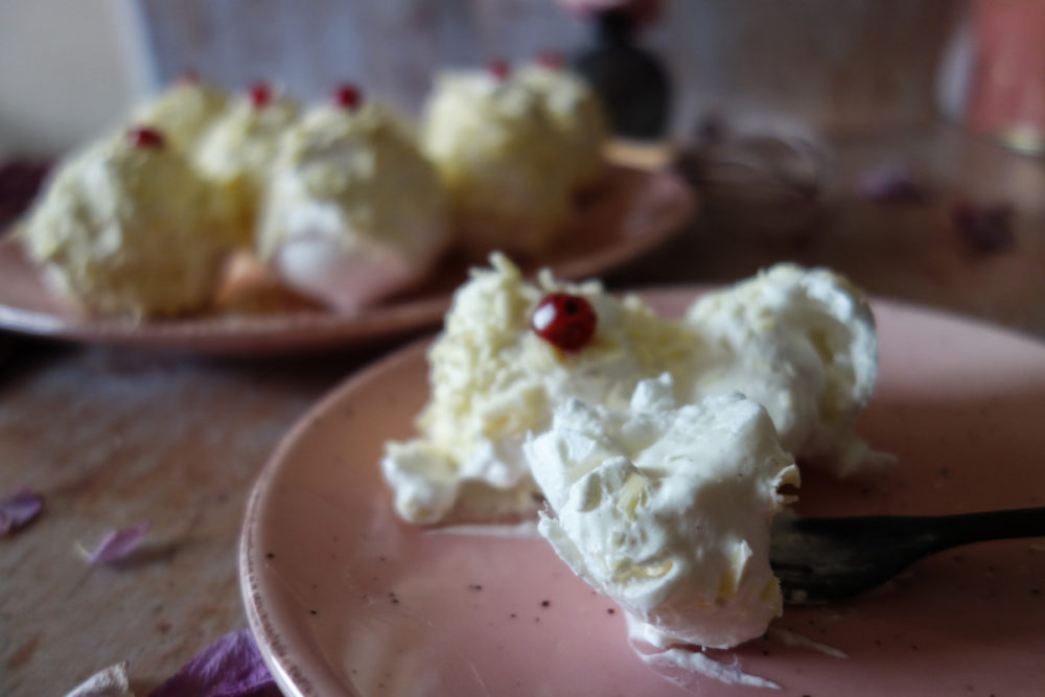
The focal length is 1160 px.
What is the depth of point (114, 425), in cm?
24.4
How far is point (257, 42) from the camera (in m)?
0.499
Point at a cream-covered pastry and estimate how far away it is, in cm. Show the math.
Pixel: (607, 372)
Endpoints: (390, 443), (871, 334)
Span in pixels = sqrt((871 - 390)^2 + (443 - 334)^2) = 493 px
Real span: about 8.3 cm
Depth = focal length * real span / span in pixels = 1160 * 8.3 / 493 = 19.5 cm
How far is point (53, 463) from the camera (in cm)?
23.0
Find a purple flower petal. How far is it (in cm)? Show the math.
Pixel: (891, 185)
Endpoints: (857, 182), (927, 191)
Span in pixels = sqrt((927 - 857)^2 + (191 - 182)^2) = 71 px
Real span: about 2.3 cm
Depth = focal length * real span / span in pixels = 1160 * 2.3 / 71 = 37.6 cm
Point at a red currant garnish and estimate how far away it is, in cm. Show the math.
Pixel: (564, 321)
Endpoints: (533, 310), (594, 331)
Span in pixels = sqrt((594 - 533)^2 + (331 - 310)^2) = 65 px
Real span: about 1.1 cm
Depth = focal length * real span / span in pixels = 1160 * 1.1 / 65 = 19.6 cm
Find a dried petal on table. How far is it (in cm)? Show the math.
Pixel: (118, 543)
Endpoints: (88, 561), (151, 524)
Span in pixels = sqrt((151 - 88)^2 + (561 - 524)^2) = 73 px
Real span: about 1.3 cm
Depth = focal length * real span / span in pixels = 1160 * 1.3 / 73 = 20.7 cm
